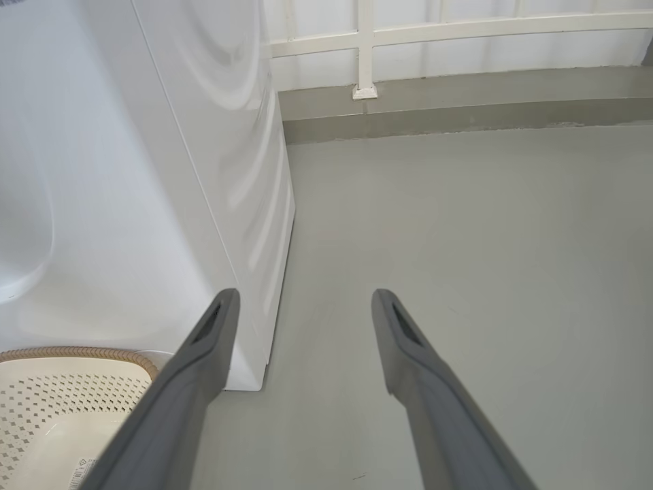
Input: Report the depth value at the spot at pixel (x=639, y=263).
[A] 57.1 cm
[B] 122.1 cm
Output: [A]
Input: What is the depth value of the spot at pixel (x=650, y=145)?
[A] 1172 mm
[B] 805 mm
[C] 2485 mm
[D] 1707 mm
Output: [B]
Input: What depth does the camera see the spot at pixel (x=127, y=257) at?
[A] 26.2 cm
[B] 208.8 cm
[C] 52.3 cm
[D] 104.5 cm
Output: [A]
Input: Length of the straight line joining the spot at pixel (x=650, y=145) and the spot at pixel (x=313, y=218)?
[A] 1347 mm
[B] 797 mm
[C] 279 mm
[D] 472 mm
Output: [B]
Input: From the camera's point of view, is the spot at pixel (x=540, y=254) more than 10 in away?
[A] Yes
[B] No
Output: [A]
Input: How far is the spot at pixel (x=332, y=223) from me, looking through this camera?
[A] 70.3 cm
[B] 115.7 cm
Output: [A]
